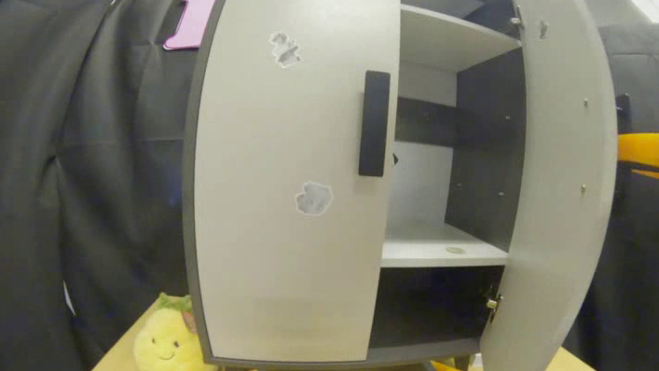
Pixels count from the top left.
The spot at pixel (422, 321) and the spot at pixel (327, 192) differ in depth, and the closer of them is the spot at pixel (327, 192).
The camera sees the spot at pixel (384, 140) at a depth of 34.4 centimeters.
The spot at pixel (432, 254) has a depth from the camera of 45.1 centimeters.
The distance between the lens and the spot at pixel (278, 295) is 38.5 centimeters.
